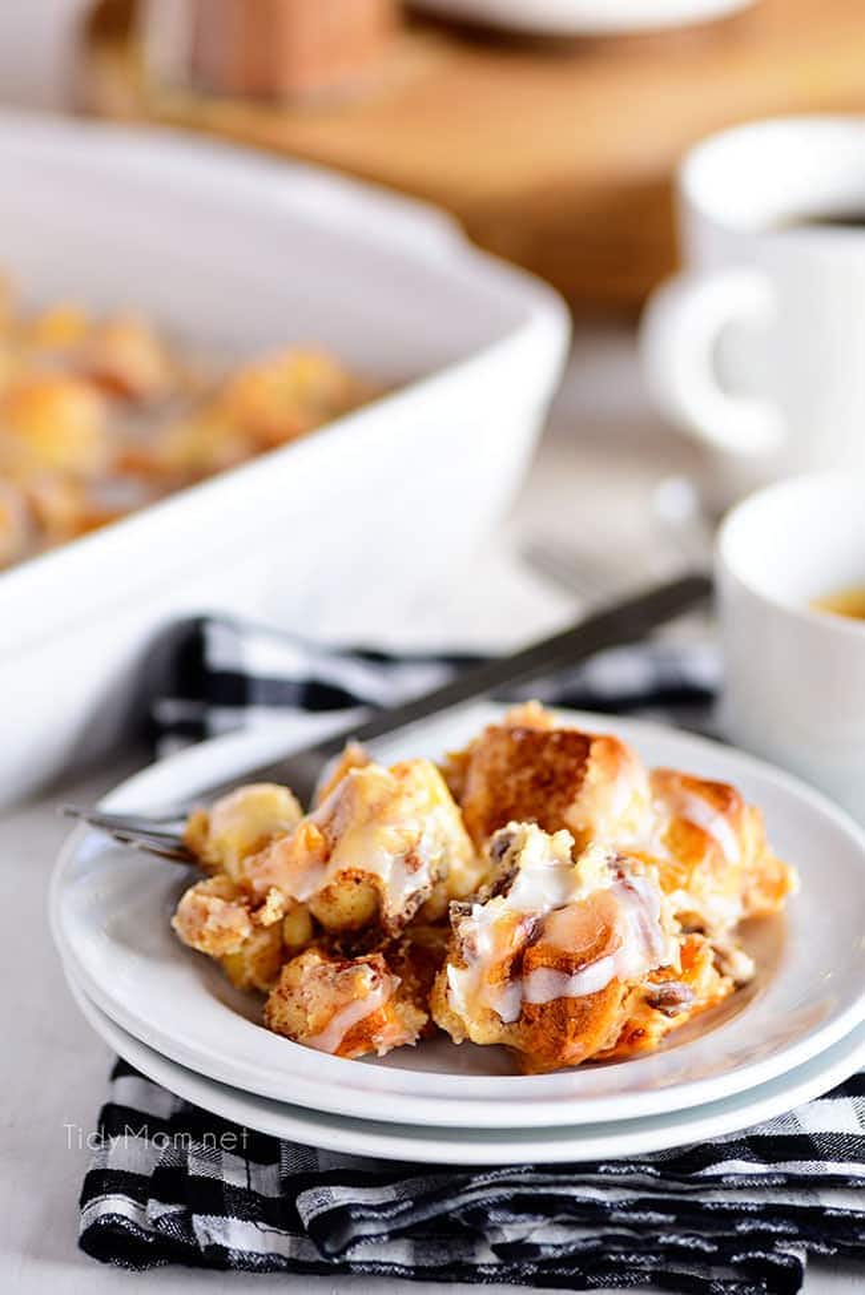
Operator: distance from camera to the silver fork near (419, 707) (centimeters)? Tell me briefly.
Robot: Approximately 69.5 cm.
